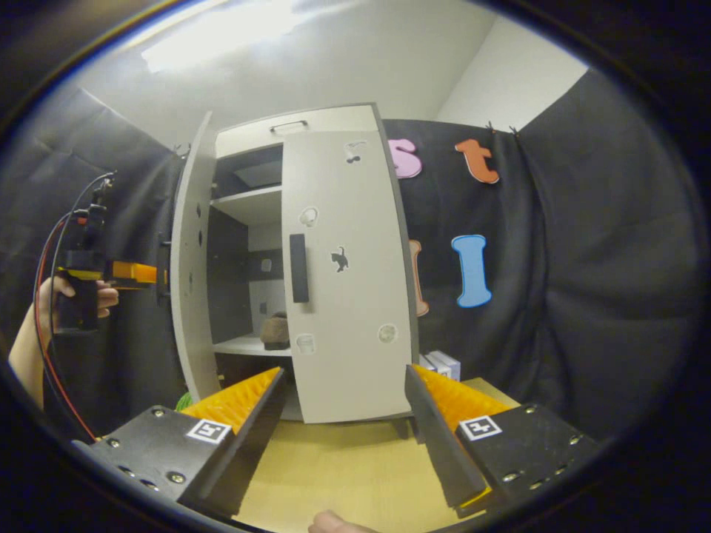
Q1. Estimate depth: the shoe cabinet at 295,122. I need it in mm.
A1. 570mm

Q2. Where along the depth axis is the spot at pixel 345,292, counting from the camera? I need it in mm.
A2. 448mm

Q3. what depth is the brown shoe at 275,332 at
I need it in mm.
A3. 496mm

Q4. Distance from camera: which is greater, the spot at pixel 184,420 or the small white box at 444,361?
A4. the small white box at 444,361

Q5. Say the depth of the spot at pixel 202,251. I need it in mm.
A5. 503mm

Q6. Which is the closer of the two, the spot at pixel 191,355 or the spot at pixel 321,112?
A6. the spot at pixel 191,355

